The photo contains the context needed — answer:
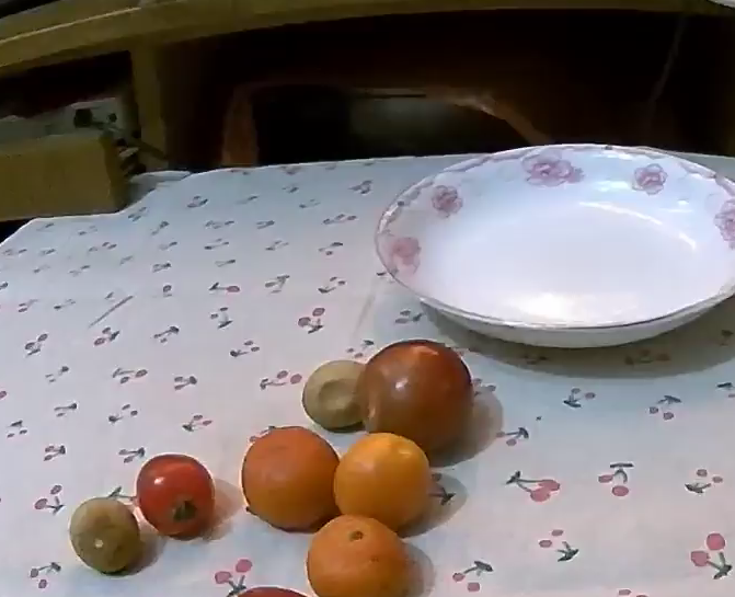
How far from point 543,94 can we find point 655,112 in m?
0.108

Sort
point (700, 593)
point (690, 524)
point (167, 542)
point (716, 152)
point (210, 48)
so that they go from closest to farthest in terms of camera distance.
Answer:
point (700, 593) < point (690, 524) < point (167, 542) < point (716, 152) < point (210, 48)

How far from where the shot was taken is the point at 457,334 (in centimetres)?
35.6

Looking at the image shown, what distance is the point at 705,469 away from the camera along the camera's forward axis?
0.854ft

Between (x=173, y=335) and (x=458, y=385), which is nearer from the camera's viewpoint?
(x=458, y=385)

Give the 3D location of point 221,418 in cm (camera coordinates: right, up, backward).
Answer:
(-6.1, -4.8, -33.4)

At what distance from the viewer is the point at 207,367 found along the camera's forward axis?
14.47 inches

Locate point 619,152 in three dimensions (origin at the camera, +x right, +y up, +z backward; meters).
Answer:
(0.134, 0.083, -0.426)

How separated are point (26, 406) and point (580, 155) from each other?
0.314 m

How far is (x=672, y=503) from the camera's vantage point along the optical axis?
0.820ft

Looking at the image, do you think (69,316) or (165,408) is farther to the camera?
(69,316)

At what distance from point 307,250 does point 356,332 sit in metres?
0.094

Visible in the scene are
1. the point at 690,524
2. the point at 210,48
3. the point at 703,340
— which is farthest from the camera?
the point at 210,48

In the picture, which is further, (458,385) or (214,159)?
(214,159)

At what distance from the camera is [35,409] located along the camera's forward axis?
362 mm

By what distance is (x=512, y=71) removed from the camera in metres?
0.562

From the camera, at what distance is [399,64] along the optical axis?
1.915 feet

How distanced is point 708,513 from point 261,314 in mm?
234

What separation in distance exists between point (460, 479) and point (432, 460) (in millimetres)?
15

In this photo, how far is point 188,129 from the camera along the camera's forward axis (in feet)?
1.930

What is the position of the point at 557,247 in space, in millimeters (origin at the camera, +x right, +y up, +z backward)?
(93, 27, -399)

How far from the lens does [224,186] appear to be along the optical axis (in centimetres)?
54.5

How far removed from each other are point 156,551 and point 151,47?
379 mm
